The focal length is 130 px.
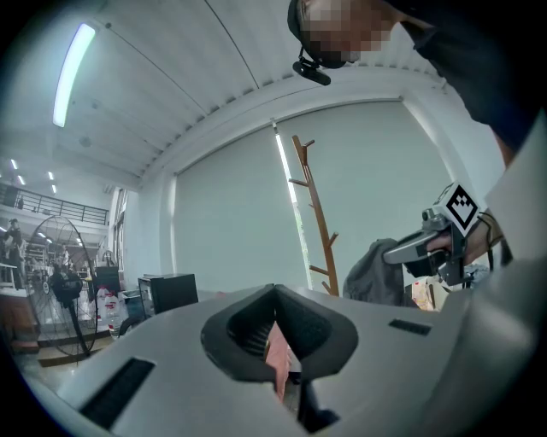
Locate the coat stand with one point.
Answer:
(315,215)

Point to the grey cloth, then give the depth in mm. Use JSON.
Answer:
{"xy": [373, 274], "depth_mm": 199}

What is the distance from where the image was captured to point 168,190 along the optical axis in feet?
5.87

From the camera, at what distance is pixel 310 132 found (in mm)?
1205

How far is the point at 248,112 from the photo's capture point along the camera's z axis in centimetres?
127.3

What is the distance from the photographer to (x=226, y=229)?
53.59 inches

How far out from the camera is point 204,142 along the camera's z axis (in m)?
1.53

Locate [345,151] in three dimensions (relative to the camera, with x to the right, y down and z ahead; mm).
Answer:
(706, -651, 1067)

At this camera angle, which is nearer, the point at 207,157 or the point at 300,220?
the point at 300,220

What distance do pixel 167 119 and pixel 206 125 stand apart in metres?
0.60

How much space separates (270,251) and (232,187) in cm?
83.0

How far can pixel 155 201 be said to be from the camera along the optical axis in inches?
66.78

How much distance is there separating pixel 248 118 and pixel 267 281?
6.035 feet

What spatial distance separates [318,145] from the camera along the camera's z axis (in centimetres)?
116.0

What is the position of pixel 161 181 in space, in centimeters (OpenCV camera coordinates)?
(-184.6, -62.4, 172.0)

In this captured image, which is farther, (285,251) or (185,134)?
(185,134)

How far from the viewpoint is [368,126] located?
3.314ft

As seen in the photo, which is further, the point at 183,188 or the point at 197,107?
the point at 183,188

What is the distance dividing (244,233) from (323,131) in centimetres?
135.1
